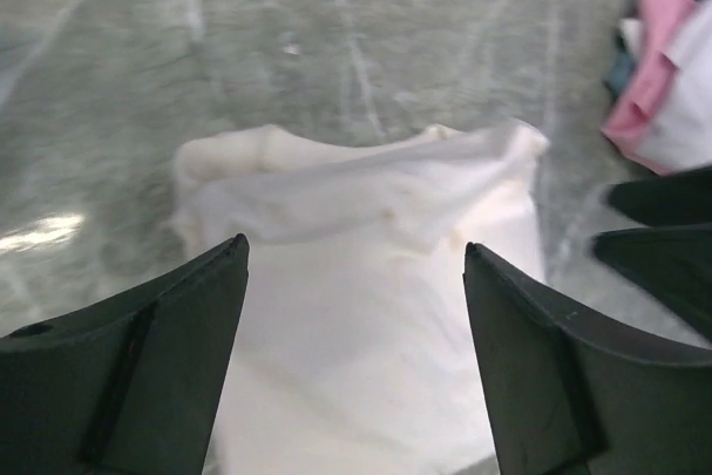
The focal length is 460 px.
The Euclidean distance from the gripper fingertips to the cloth seen at x=665, y=6 is 17.2 inches.
